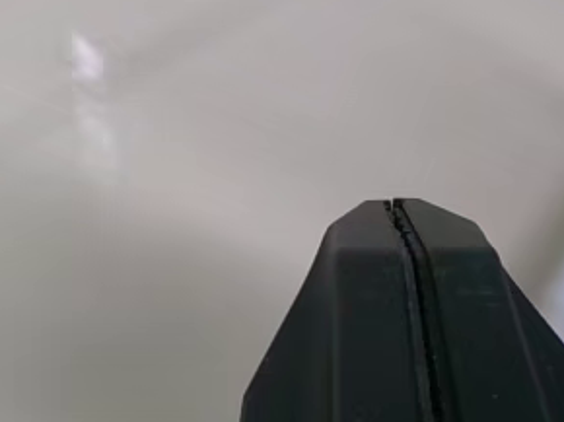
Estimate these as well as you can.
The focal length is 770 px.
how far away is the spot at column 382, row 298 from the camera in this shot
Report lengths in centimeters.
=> 7.0 cm
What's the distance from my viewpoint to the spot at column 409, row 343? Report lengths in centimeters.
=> 6.5 cm
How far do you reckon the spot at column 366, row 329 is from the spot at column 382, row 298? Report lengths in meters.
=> 0.004 m
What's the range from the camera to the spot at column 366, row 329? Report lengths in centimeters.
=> 6.6 cm
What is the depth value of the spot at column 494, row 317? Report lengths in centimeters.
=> 6.8 cm
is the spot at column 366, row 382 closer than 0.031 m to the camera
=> no
